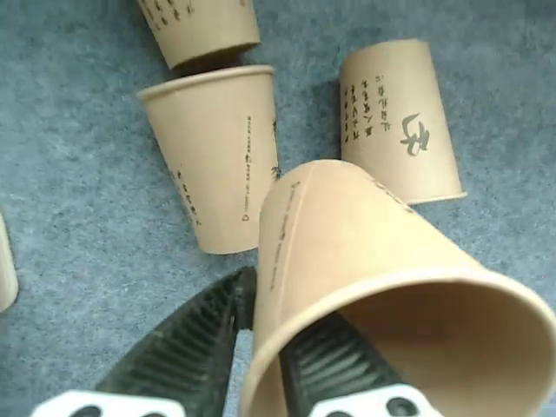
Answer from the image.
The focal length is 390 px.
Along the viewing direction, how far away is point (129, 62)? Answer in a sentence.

From where the picture was taken, point (129, 62) is about 24.9 centimetres away.

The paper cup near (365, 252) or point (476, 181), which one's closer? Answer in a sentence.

Looking at point (476, 181) and the paper cup near (365, 252), what sits nearer the lens is the paper cup near (365, 252).

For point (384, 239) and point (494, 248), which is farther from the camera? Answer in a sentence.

Seen from the camera, of point (384, 239) and point (494, 248) the further one is point (494, 248).

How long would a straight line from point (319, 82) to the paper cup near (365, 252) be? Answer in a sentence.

The estimated distance from the paper cup near (365, 252) to point (319, 82) is 20.9 centimetres.

